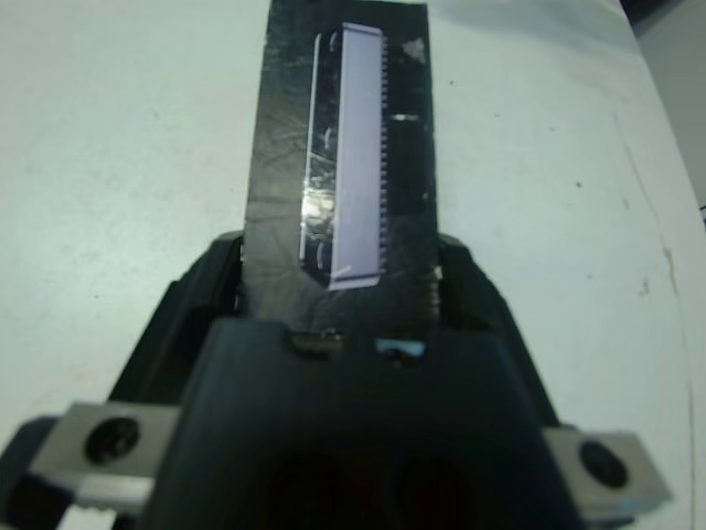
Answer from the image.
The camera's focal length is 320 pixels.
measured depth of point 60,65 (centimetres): 14.4
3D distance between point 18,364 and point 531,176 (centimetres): 24.0
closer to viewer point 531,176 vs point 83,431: point 83,431
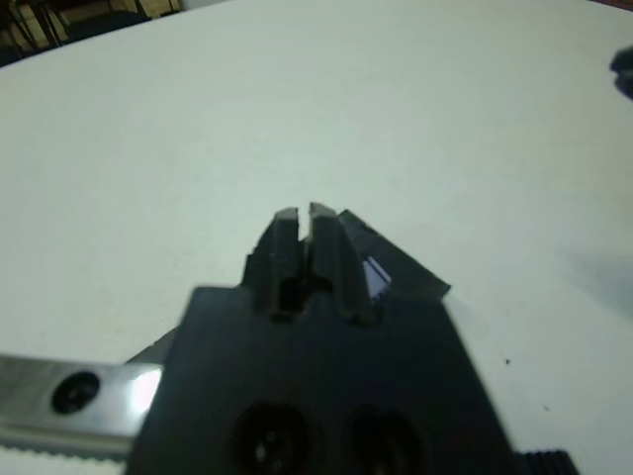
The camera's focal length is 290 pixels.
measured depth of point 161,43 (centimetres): 27.7
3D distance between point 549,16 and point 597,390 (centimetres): 39.1
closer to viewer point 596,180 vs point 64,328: point 64,328
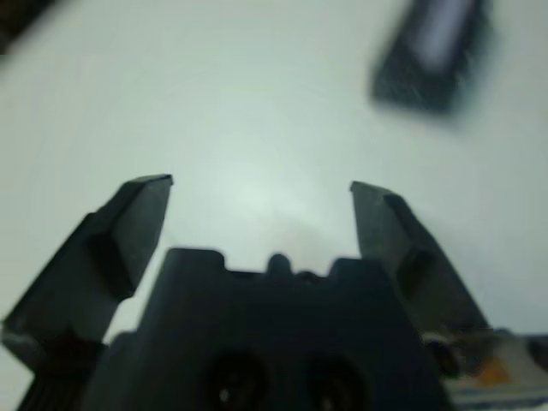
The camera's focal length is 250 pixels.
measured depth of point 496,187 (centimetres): 15.0
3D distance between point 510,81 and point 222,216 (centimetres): 22.4
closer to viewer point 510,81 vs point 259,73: point 510,81
